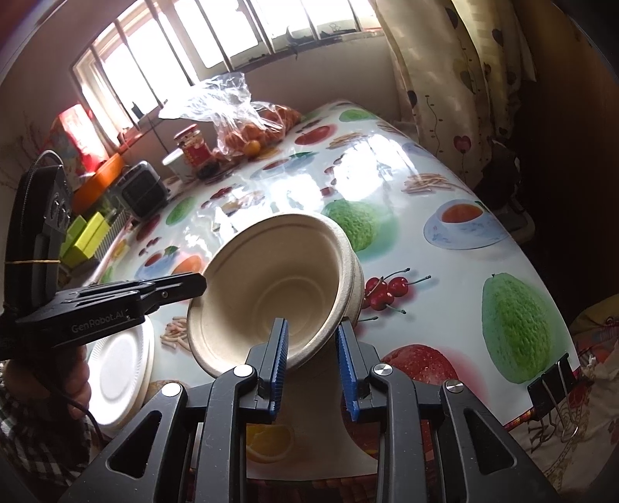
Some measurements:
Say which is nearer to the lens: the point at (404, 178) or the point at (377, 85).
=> point at (404, 178)
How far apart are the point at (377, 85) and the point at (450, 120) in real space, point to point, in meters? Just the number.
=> 0.333
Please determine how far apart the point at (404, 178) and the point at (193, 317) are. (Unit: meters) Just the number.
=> 0.272
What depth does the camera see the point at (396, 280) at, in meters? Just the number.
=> 0.191
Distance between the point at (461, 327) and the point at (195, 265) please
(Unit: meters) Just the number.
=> 0.316
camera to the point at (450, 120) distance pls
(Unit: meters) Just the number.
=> 0.377
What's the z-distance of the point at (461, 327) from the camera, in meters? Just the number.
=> 0.143
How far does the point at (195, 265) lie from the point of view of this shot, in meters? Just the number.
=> 0.304
